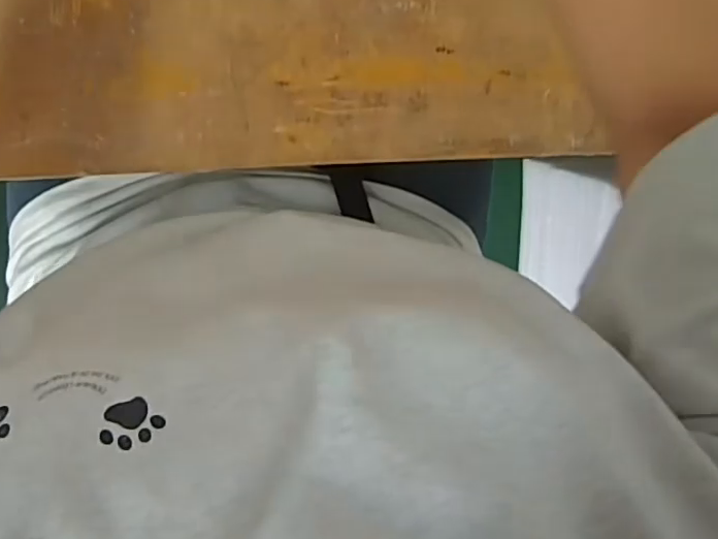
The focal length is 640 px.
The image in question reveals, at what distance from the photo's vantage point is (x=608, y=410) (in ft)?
0.629

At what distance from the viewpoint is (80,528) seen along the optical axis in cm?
15.0

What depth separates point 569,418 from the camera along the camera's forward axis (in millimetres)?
190

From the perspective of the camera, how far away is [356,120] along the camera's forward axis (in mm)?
358

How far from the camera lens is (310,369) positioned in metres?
0.196

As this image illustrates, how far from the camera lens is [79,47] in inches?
12.20

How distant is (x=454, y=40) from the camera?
1.177 feet
